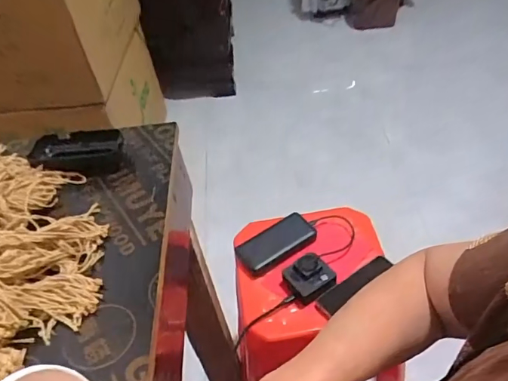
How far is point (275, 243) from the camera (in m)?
0.878
